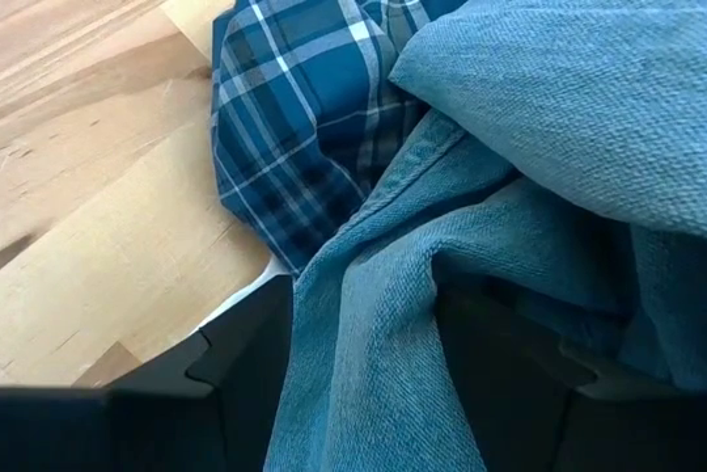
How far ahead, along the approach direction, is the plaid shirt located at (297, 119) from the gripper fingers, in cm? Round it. Approx. 4 cm
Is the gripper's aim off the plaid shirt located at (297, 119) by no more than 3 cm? Nope
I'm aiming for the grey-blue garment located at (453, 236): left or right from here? Right
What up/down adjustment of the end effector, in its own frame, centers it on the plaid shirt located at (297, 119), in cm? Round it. 4 cm up
